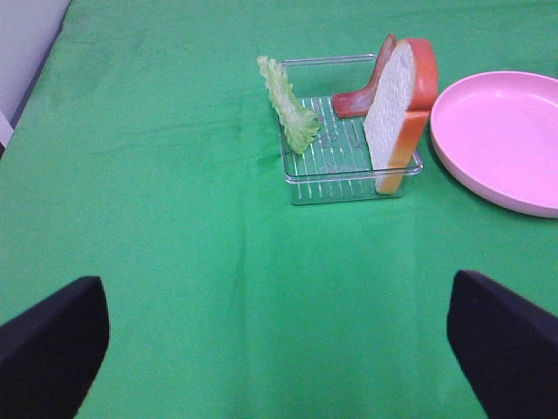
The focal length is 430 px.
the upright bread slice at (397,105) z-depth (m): 0.397
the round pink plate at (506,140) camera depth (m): 0.493
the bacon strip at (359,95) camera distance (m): 0.549
